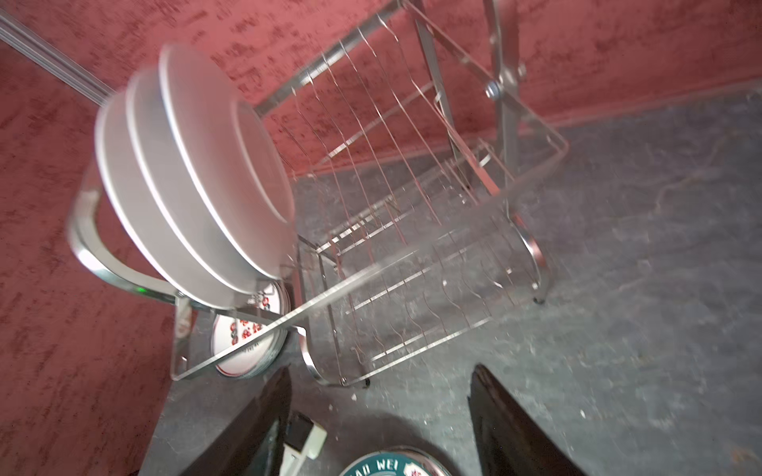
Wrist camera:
If I want the fingers aimed exactly at the plate located at x=231, y=157, how do I shift them without going forward? Go 9.8 cm to the left and 5.0 cm up.
How far ahead of the fingertips, in the direction they point, is the plate located at x=231, y=157? Close to 11.8 cm.
